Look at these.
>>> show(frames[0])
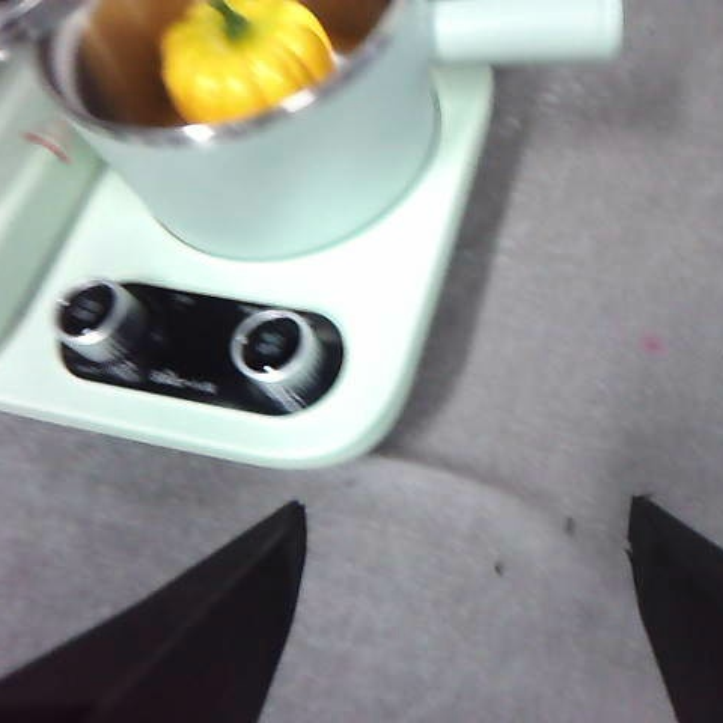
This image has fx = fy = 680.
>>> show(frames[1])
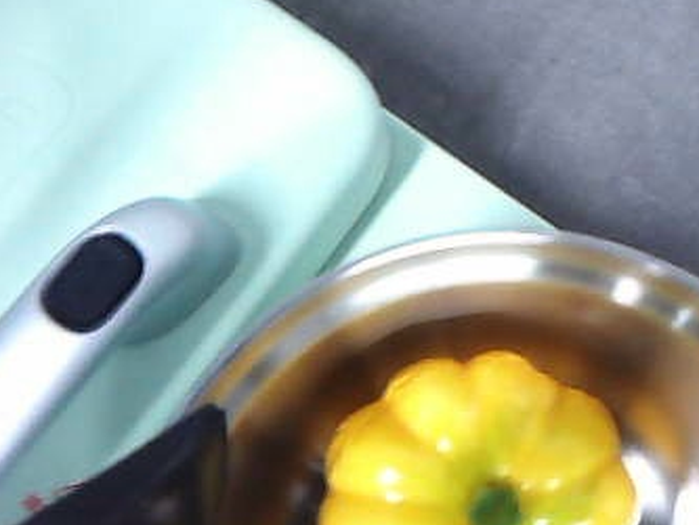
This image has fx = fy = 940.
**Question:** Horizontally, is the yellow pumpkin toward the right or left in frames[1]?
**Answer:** right

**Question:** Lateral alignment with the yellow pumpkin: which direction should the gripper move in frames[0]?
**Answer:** left

